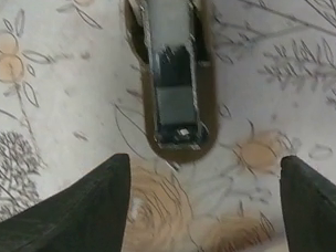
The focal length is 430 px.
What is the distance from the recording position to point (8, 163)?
18.2 centimetres

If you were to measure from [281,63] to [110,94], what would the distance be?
0.066 m

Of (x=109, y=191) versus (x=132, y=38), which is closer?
(x=109, y=191)

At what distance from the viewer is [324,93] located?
6.15 inches

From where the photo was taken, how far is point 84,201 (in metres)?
0.103

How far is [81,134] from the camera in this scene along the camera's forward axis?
0.573 ft

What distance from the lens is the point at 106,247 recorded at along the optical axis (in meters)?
0.119

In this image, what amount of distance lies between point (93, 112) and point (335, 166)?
0.095 metres

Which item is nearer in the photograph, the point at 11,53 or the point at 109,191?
the point at 109,191

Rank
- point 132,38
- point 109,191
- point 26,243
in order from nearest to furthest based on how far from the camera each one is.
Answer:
point 26,243 → point 109,191 → point 132,38

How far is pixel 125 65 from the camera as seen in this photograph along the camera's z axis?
0.549ft

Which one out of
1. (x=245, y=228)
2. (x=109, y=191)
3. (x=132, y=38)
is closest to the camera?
(x=109, y=191)

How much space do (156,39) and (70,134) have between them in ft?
0.188

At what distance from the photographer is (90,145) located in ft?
0.573

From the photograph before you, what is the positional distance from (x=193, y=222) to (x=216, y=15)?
0.265 ft

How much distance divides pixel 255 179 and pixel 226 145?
0.058ft

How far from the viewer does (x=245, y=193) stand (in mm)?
167

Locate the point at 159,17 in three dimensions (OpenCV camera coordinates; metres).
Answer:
(-0.003, -0.035, 0.141)

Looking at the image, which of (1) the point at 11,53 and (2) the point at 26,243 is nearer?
(2) the point at 26,243

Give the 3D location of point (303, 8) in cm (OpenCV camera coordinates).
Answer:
(4.9, -4.3, 15.3)

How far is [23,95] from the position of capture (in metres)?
0.176

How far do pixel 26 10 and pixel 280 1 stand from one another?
97 millimetres

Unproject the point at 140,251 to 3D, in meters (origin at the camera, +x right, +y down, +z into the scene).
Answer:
(-0.011, 0.051, 0.178)
